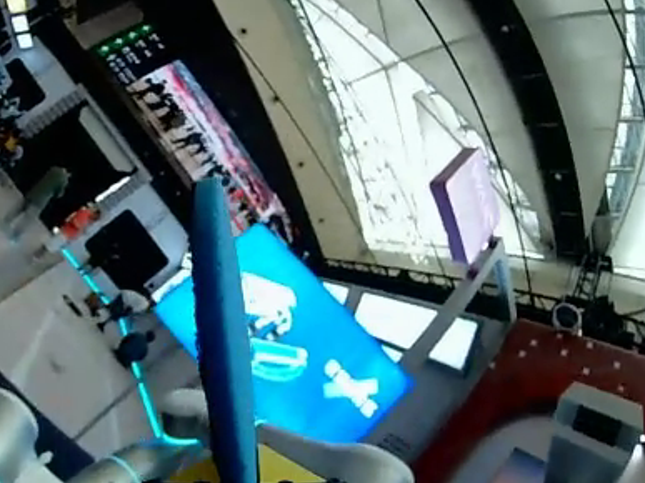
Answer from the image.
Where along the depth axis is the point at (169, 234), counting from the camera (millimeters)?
7157
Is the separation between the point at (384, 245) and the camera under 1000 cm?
yes
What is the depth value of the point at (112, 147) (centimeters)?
625.8
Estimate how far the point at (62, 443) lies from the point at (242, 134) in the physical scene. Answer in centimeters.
711.8
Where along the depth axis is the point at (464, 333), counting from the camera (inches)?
113.4
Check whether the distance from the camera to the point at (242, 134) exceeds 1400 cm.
no
